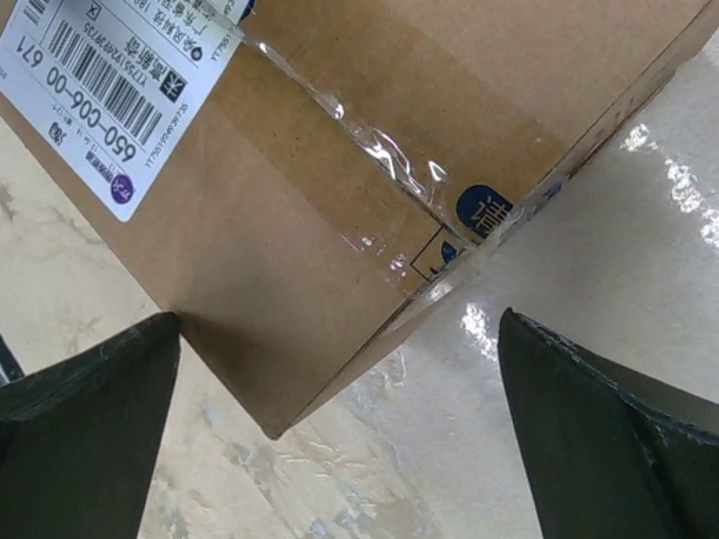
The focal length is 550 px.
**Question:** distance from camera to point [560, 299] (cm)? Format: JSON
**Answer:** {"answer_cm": 19.5}

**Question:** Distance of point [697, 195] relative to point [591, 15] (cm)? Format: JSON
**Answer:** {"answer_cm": 10.3}

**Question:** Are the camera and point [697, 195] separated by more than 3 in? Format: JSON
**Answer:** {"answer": true}

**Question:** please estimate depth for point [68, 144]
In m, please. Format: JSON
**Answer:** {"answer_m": 0.151}

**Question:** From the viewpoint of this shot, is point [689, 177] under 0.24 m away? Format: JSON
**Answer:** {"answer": true}

